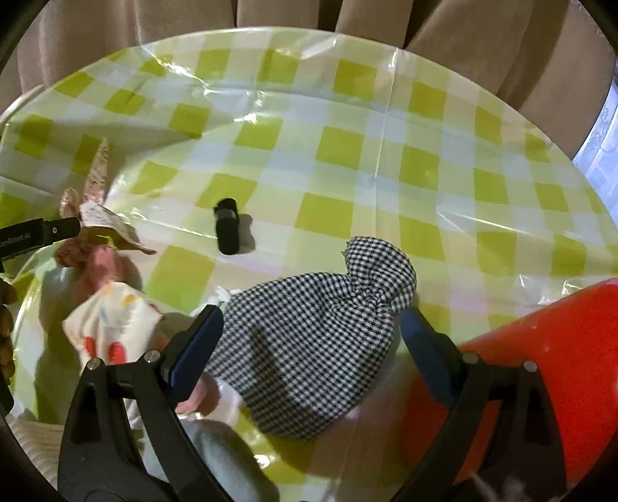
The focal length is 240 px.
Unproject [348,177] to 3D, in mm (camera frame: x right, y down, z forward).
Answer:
(45, -79, 285)

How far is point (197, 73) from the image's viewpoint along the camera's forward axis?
10.89 inches

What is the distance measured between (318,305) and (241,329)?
5.3cm

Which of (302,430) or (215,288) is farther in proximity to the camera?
(215,288)

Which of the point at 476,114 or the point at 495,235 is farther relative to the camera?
the point at 476,114

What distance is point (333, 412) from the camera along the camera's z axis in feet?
0.388

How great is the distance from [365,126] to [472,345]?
0.286m

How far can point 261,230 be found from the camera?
0.226m

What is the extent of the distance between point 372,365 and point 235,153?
0.920 feet

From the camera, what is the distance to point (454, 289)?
0.208 meters

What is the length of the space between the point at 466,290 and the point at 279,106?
0.329 metres

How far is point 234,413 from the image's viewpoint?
126mm

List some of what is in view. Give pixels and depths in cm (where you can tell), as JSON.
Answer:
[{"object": "orange container", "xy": [560, 367]}, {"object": "desk", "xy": [347, 154], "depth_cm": 29.3}, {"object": "black-and-white houndstooth cloth", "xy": [309, 339], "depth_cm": 14.1}]

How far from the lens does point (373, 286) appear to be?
0.146 metres

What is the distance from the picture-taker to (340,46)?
0.253m

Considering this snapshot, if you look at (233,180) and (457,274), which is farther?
(233,180)

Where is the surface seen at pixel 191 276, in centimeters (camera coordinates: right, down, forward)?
(-10.4, 3.1, 18.5)

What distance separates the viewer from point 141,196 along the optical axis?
0.232 m
